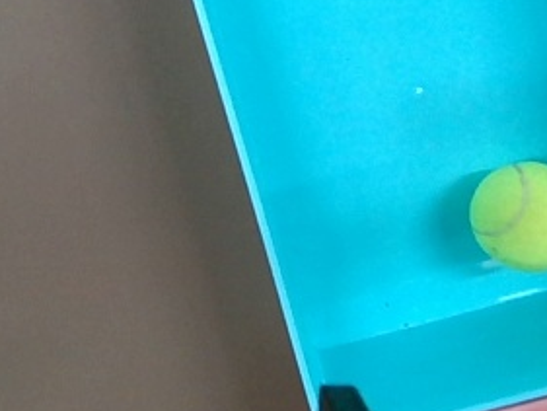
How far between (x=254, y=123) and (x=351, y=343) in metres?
0.16

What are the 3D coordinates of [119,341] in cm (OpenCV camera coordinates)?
(-10.4, 9.2, 50.9)

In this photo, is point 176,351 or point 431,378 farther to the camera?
point 176,351

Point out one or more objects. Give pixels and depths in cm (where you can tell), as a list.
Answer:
- blue bin (224, 84)
- ball (532, 215): 45.7 cm

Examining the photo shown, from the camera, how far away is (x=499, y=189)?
0.47 meters

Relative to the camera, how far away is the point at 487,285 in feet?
1.73

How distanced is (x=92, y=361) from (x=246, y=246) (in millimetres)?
131

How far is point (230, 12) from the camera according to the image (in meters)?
0.47

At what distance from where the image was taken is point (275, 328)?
519mm

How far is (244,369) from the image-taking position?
52.2cm

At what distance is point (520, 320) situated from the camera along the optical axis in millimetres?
507

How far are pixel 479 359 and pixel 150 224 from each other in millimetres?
214

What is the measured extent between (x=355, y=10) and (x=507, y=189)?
0.14 m

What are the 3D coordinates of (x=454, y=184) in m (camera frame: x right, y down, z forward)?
(0.114, -0.015, 0.510)

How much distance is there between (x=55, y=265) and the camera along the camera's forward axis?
0.49 m

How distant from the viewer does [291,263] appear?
0.51 meters

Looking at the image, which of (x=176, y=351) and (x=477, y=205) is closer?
(x=477, y=205)

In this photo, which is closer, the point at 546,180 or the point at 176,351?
the point at 546,180
